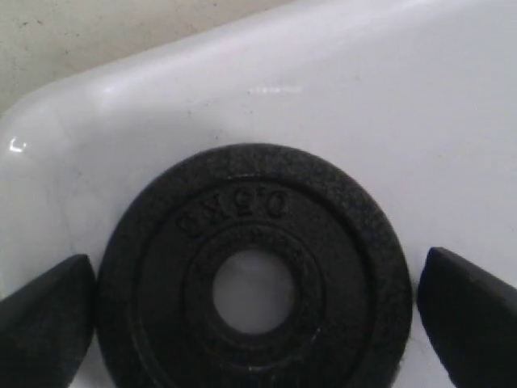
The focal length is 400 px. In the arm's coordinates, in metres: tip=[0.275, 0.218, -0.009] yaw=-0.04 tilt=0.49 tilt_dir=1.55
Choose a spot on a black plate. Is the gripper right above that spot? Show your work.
Black plate: at (254, 274)
Where the gripper would land: (262, 288)
Error right in the picture ≈ -0.002 m
Error up in the picture ≈ 0.004 m
Picture right, in the arm's axes = (cos(yaw), sin(yaw)) = (cos(-0.04), sin(-0.04)) = (0.999, -0.040)
Picture up, in the arm's axes = (-sin(yaw), cos(yaw)) = (0.040, 0.999)
Move = error right × picture right + error up × picture up = -0.002 × (0.999, -0.040) + 0.004 × (0.040, 0.999) = (-0.002, 0.004) m
Target = tip + move = (0.275, 0.218) + (-0.002, 0.004) = (0.273, 0.222) m
Length of the move = √((-0.002)² + 0.004²) = 0.004 m
Lined up (within 0.02 m)? 0.004 < 0.02, so yes
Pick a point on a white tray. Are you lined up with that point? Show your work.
White tray: at (324, 98)
Where the gripper would land: (262, 288)
Error right in the picture ≈ 0.020 m
Error up in the picture ≈ 0.061 m
Picture right, in the arm's axes = (cos(yaw), sin(yaw)) = (cos(-0.04), sin(-0.04)) = (0.999, -0.040)
Picture up, in the arm's axes = (-sin(yaw), cos(yaw)) = (0.040, 0.999)
Move = error right × picture right + error up × picture up = 0.020 × (0.999, -0.040) + 0.061 × (0.040, 0.999) = (0.022, 0.060) m
Target = tip + move = (0.275, 0.218) + (0.022, 0.060) = (0.297, 0.278) m
Length of the move = √(0.022² + 0.060²) = 0.064 m
Lined up (within 0.02 m)? 0.064 ≥ 0.02, so no
